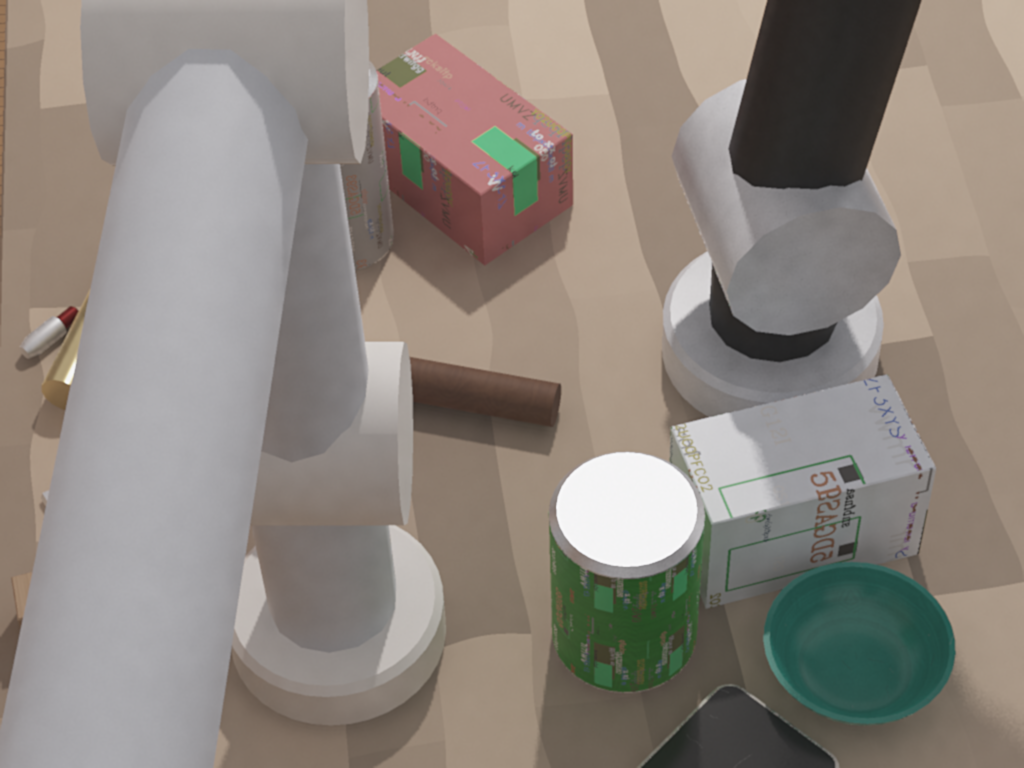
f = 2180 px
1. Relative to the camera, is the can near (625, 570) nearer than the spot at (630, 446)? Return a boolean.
true
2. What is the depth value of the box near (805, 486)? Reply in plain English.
From the look of it, the box near (805, 486) is 1.078 metres from the camera.
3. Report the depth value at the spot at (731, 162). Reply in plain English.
The estimated depth of the spot at (731, 162) from the camera is 1.107 metres.
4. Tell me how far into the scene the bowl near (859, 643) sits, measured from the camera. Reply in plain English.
The bowl near (859, 643) has a depth from the camera of 1.103 metres.
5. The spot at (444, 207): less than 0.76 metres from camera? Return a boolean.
false
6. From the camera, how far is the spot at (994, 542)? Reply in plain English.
The spot at (994, 542) lies at roughly 1.145 metres from the camera.
